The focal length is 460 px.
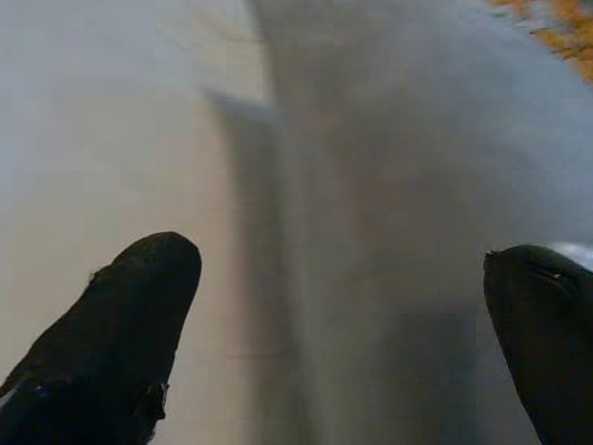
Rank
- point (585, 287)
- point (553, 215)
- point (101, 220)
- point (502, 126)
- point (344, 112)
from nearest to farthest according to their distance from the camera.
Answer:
1. point (585, 287)
2. point (553, 215)
3. point (502, 126)
4. point (344, 112)
5. point (101, 220)

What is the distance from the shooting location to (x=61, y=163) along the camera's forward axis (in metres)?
0.260

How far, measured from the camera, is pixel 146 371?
0.241 ft

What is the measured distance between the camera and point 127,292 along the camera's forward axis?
0.242ft

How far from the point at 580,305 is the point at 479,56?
16.4 centimetres

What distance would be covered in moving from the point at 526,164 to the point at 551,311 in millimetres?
94

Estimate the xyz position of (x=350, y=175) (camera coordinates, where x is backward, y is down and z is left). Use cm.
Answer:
(-18.7, -1.9, -2.2)

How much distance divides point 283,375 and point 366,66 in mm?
159

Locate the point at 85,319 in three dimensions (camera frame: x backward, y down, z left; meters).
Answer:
(-0.067, 0.014, 0.031)

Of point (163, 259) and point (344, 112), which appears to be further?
point (344, 112)

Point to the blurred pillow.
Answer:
[409, 203]

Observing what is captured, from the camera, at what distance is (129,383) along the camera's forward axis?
68mm

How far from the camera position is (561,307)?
0.076 metres

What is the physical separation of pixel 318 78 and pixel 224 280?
0.389ft

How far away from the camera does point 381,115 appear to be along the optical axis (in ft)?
0.637

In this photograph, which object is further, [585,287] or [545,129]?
[545,129]

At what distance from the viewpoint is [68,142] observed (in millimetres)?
271

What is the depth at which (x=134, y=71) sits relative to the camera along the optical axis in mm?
333
